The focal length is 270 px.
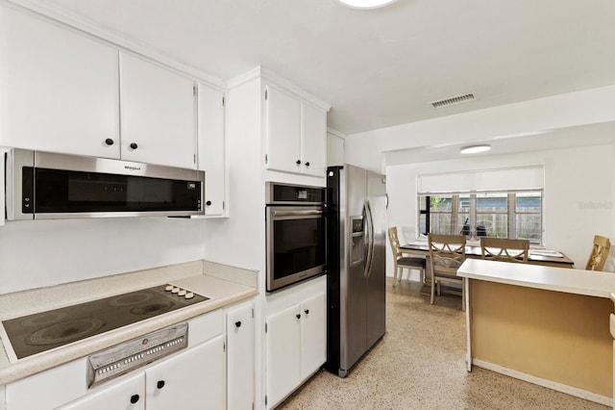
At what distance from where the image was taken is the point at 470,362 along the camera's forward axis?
241 centimetres

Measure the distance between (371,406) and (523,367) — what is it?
143 cm

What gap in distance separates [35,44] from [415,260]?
16.6 ft

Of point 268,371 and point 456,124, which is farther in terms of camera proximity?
point 456,124

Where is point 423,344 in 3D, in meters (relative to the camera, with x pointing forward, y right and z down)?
(2.90, 1.25, 1.50)

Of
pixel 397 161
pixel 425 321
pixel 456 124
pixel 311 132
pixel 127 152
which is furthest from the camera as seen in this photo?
pixel 397 161

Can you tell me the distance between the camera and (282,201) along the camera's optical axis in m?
1.95

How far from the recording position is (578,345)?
2109 mm

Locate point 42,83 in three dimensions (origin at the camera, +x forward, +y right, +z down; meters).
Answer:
(1.26, -1.24, -0.57)

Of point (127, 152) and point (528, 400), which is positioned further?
point (528, 400)

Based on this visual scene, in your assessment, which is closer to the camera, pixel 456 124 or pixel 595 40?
pixel 595 40

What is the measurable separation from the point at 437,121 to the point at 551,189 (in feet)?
9.43

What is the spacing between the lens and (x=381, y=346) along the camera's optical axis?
112 inches

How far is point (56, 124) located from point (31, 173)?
1.02 feet

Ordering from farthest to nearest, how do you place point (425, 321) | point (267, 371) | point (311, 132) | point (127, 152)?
point (425, 321) > point (311, 132) > point (267, 371) > point (127, 152)

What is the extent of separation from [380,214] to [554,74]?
1.73m

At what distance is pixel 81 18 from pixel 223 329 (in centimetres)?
184

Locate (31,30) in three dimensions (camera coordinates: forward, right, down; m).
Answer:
(1.24, -1.27, -0.80)

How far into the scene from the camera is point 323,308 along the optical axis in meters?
2.36

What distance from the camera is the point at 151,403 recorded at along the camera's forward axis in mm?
1292

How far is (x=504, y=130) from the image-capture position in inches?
98.8

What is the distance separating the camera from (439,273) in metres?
4.12

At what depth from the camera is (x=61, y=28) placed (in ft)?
4.35
